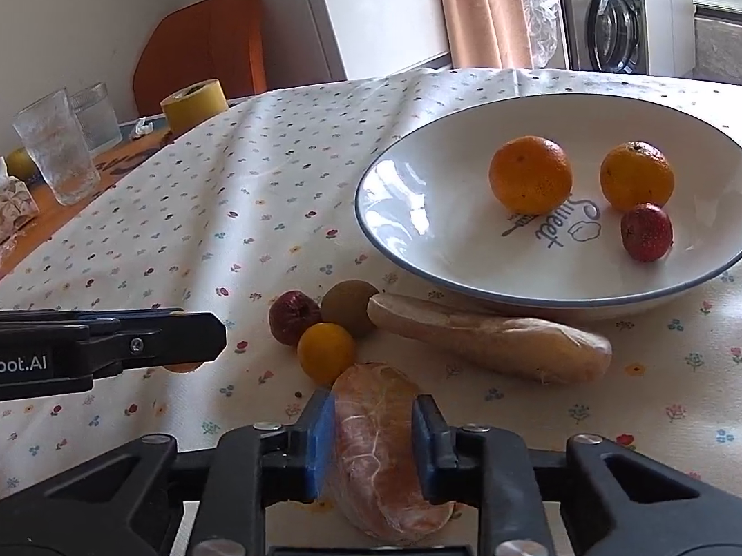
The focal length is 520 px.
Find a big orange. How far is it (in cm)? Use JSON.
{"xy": [530, 168], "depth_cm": 24.9}
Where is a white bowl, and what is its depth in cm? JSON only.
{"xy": [426, 206], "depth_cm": 28.4}
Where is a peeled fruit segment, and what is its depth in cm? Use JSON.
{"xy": [373, 474], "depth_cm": 11.5}
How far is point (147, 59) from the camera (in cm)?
123.8
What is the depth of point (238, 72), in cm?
109.0
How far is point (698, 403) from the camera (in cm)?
15.9
